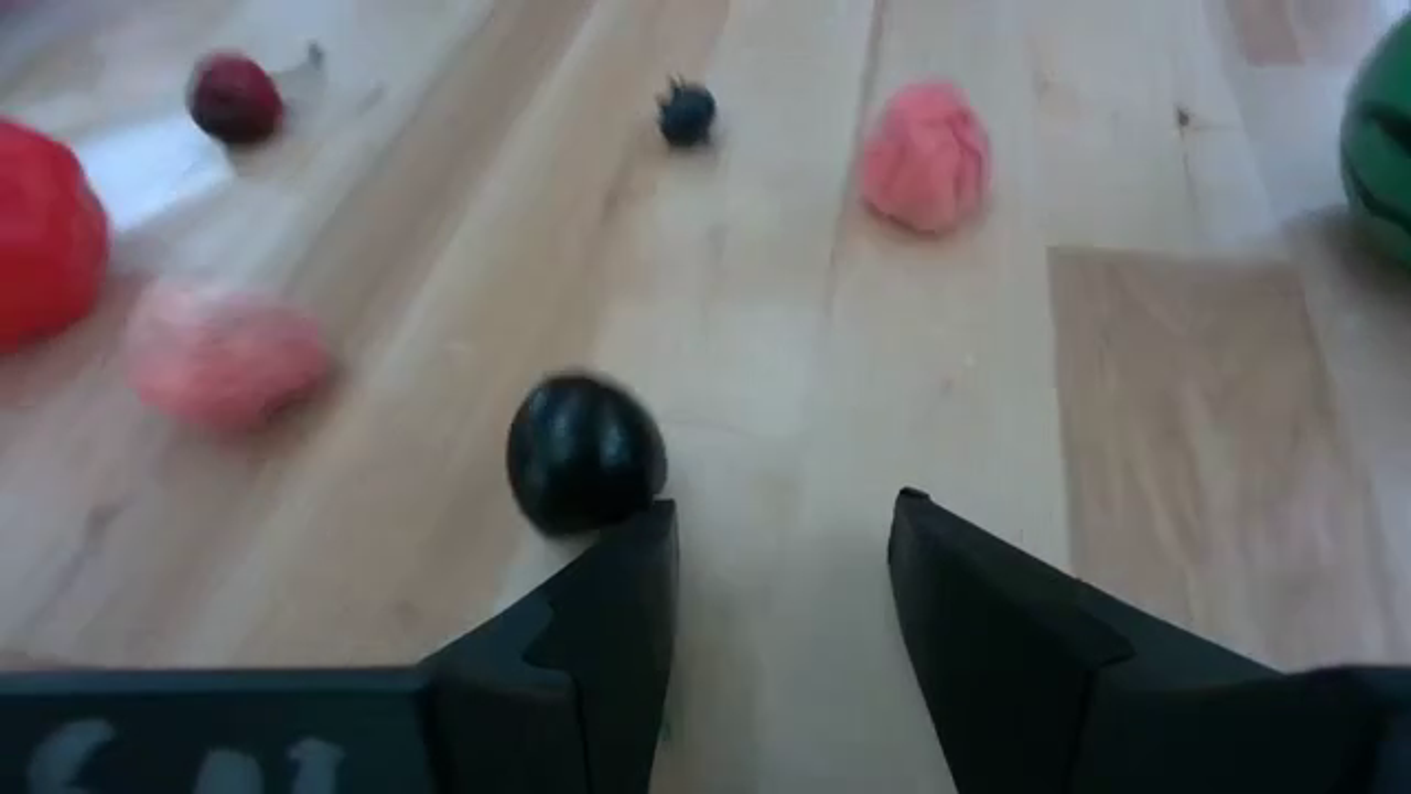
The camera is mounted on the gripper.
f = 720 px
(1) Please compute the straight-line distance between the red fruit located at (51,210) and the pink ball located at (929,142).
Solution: 17.7 cm
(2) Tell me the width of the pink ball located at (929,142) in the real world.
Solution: 2.6 cm
